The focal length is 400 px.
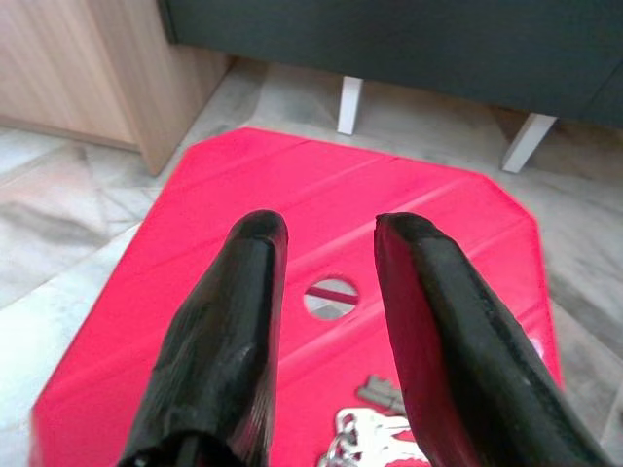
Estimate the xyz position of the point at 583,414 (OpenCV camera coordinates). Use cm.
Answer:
(44.2, 29.8, 62.7)

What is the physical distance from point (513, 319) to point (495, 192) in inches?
10.25

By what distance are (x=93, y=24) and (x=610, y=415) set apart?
1.014 m

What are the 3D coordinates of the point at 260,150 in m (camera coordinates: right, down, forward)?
(-0.037, -0.060, 0.299)

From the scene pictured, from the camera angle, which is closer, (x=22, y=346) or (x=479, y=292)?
(x=479, y=292)

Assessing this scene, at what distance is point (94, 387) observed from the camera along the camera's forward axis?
19.5 cm

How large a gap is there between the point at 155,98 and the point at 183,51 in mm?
138

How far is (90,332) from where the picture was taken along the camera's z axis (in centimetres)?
21.1

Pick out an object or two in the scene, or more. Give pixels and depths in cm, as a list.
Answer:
- bright red plastic stool (336,229): 25.7 cm

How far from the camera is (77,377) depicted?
19.7 cm

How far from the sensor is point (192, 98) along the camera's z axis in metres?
0.920

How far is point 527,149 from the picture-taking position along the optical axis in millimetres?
860

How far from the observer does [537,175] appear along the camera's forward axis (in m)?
0.923

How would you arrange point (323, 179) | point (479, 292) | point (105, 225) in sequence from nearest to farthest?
point (479, 292) → point (323, 179) → point (105, 225)

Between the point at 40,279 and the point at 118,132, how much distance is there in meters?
0.312

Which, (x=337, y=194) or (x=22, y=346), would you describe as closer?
(x=337, y=194)

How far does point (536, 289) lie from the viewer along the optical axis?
24.3 centimetres

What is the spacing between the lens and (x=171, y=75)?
818mm
